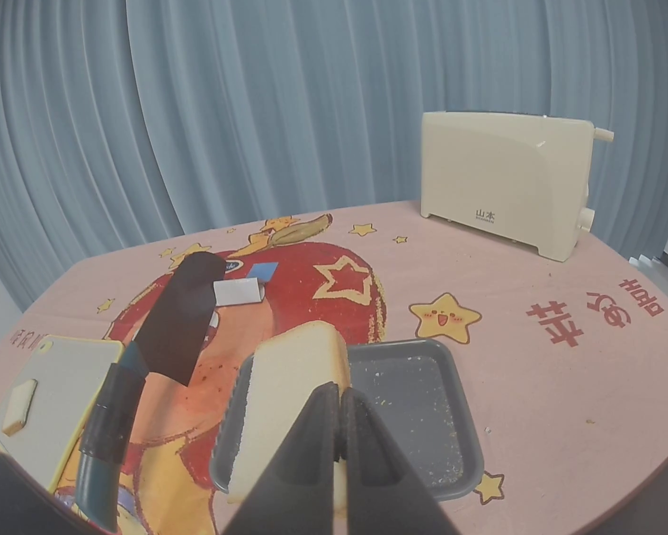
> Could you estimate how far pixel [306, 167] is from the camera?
87.2 cm
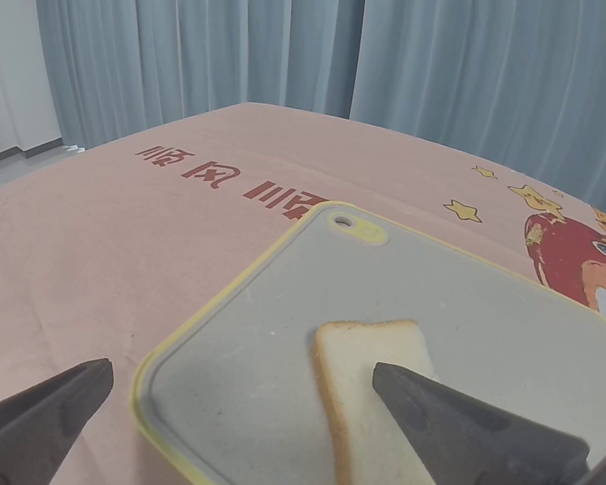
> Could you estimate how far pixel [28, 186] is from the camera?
20.2 cm
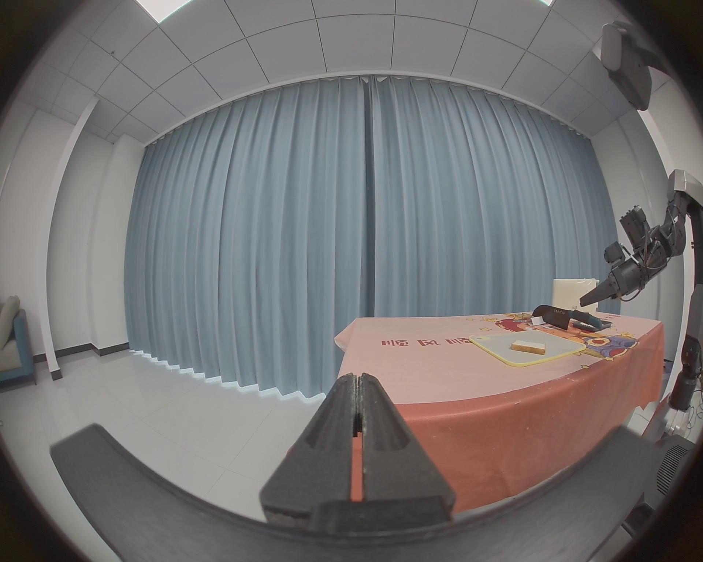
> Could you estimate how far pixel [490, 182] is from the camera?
119.3 cm
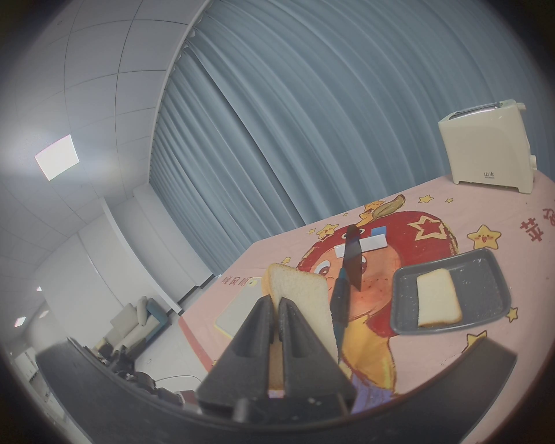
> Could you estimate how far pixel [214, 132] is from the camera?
124.9 cm
